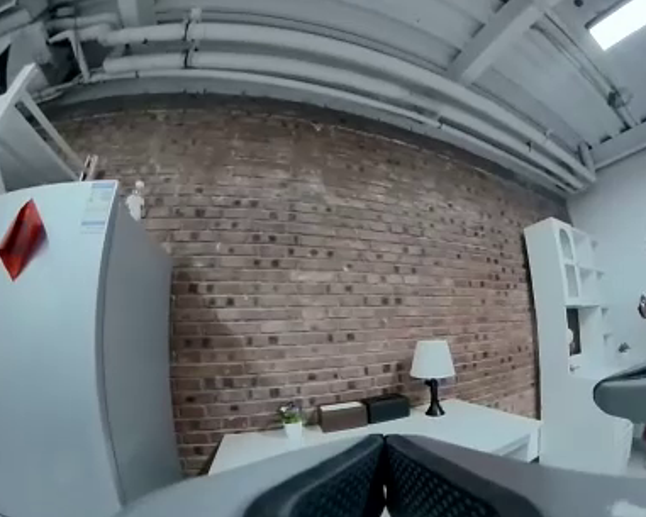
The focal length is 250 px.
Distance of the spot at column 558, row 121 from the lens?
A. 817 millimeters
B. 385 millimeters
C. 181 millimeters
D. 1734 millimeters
D. 1734 millimeters
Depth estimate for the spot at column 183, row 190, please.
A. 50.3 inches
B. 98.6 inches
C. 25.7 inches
A. 50.3 inches
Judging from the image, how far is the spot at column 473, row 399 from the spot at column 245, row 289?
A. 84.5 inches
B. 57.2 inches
B. 57.2 inches
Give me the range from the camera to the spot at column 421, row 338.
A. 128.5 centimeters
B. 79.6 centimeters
A. 128.5 centimeters
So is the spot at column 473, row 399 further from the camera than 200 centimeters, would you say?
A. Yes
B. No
B. No
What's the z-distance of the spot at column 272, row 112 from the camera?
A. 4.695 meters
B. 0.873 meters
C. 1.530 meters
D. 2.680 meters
C. 1.530 meters
